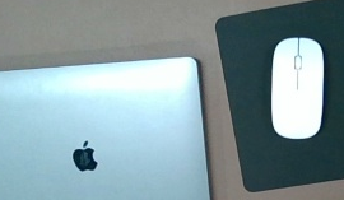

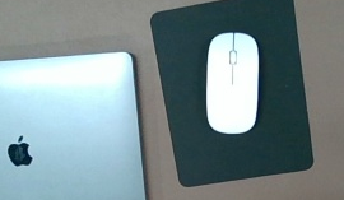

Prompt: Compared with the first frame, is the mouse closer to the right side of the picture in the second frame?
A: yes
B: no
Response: B

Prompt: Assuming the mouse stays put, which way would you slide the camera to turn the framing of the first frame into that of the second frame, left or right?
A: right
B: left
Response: A

